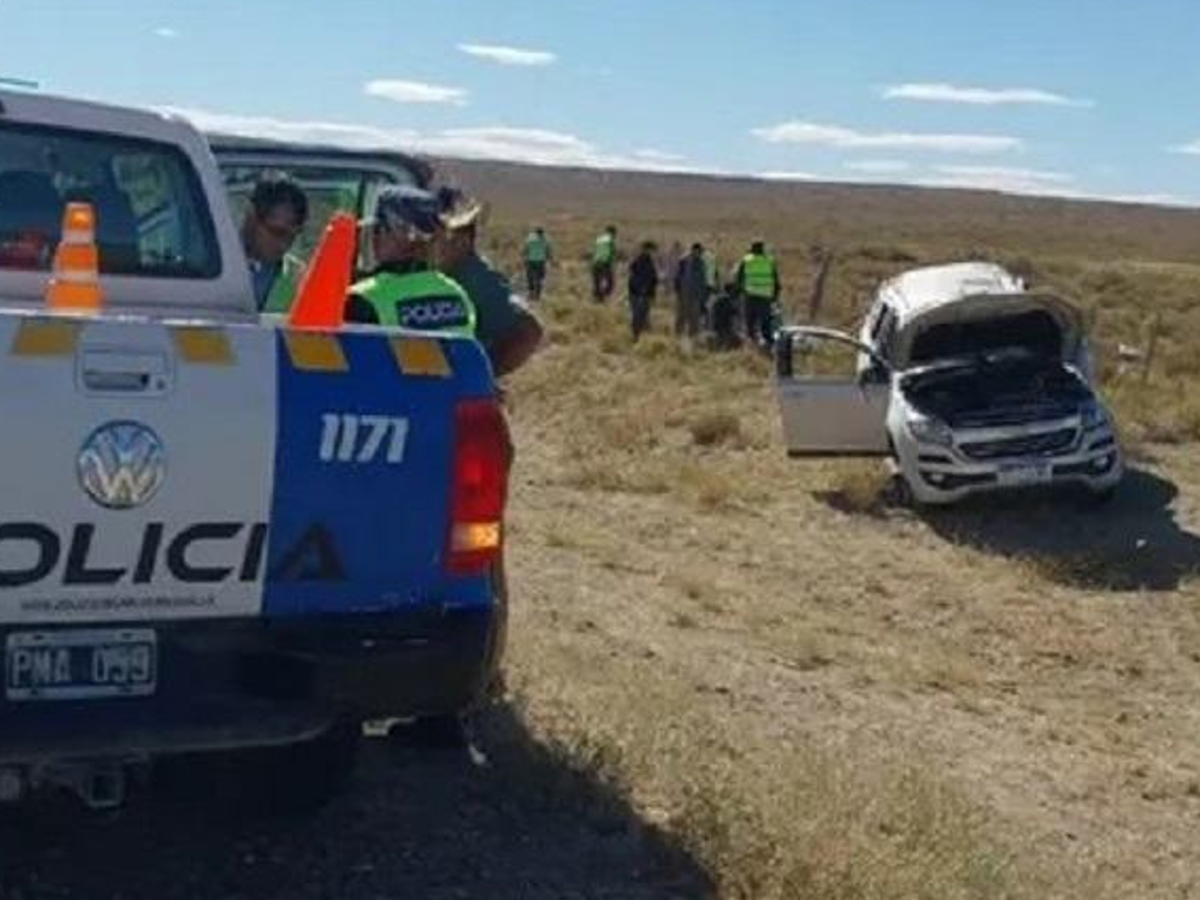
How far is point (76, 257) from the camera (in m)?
5.094
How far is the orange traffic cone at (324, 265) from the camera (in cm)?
539.1
